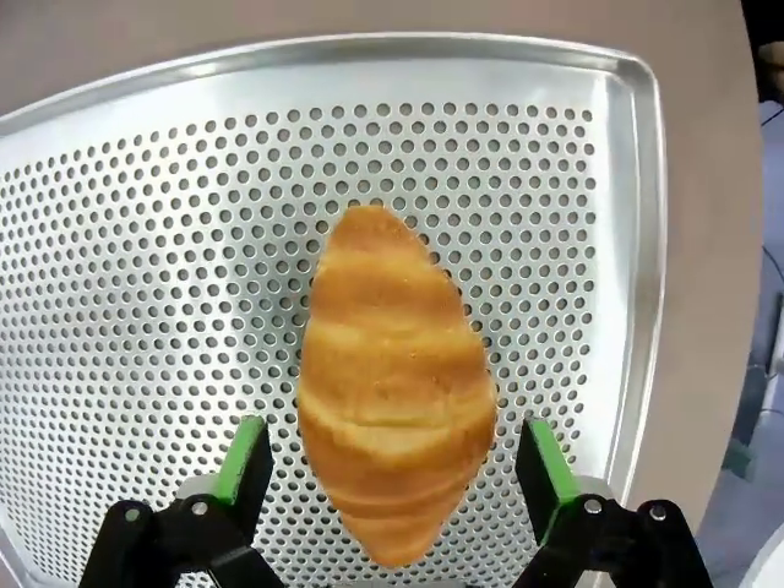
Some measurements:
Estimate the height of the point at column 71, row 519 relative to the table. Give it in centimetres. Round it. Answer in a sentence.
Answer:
Its height is 0 centimeters.
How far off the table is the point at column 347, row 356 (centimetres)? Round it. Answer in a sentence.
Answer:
Its height is 4 centimeters.
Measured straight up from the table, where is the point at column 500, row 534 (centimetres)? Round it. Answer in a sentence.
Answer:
Its height is 0 centimeters.
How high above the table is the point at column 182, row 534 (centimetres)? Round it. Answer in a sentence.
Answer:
It's 10 centimeters up.
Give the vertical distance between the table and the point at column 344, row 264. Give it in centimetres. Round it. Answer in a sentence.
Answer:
It's 3 centimeters up.
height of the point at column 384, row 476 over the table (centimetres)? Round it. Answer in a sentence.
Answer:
Its height is 5 centimeters.
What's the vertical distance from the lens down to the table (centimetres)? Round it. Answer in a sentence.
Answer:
The camera is at 17 centimeters.
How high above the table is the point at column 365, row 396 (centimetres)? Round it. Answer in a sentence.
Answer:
It's 5 centimeters up.
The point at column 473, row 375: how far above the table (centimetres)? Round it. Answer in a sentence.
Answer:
Its height is 4 centimeters.
